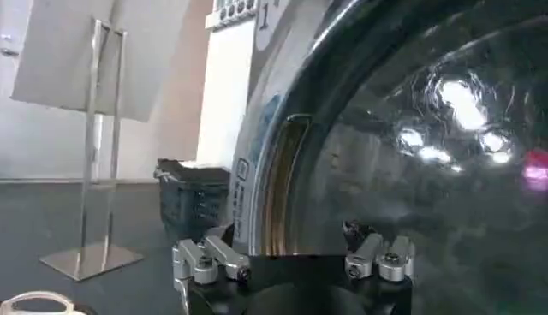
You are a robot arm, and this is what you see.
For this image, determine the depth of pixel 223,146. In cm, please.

About 163.8 cm.

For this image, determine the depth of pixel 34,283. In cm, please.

About 98.9 cm.

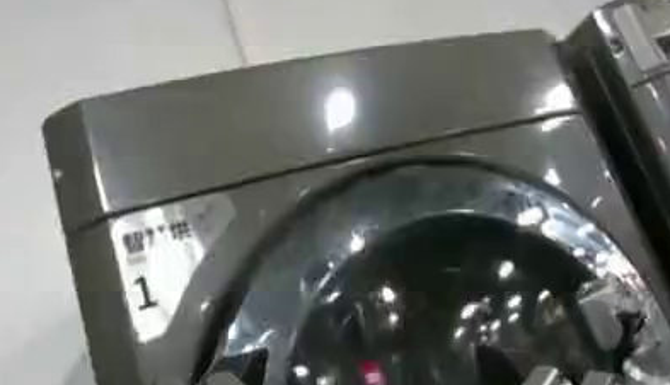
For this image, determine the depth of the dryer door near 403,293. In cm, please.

About 59.0 cm.

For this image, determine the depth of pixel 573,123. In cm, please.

About 71.9 cm.

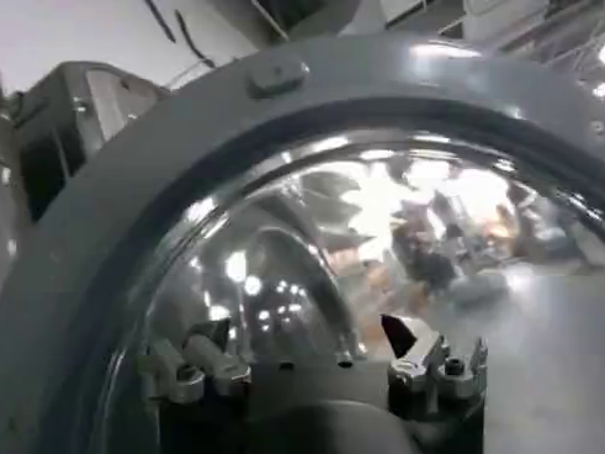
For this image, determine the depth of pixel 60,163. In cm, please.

About 44.5 cm.

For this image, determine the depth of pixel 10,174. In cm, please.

About 34.0 cm.

